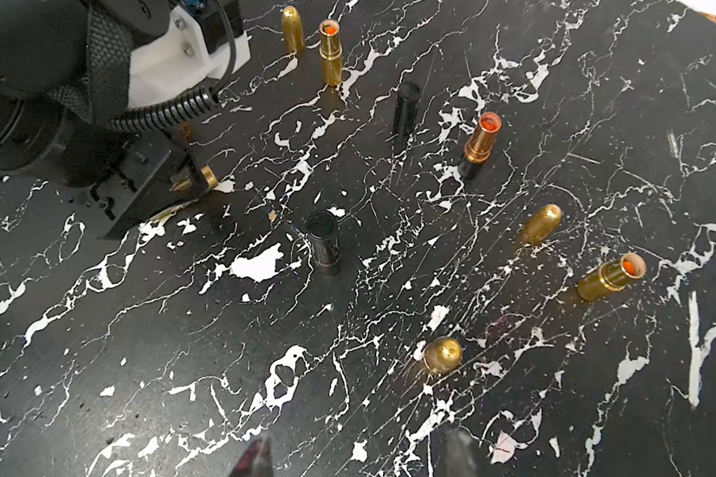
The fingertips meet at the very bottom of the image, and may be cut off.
Is the glittery gold cylindrical cap at (x=541, y=223) on the left or right of the gripper as seen in the photo? Reply in plain English. The side of the gripper that the glittery gold cylindrical cap at (x=541, y=223) is on is the right.
if the hand moves 10 cm straight ahead, does it still fall short of the glittery gold cylindrical cap at (x=541, y=223)
Answer yes or no. yes
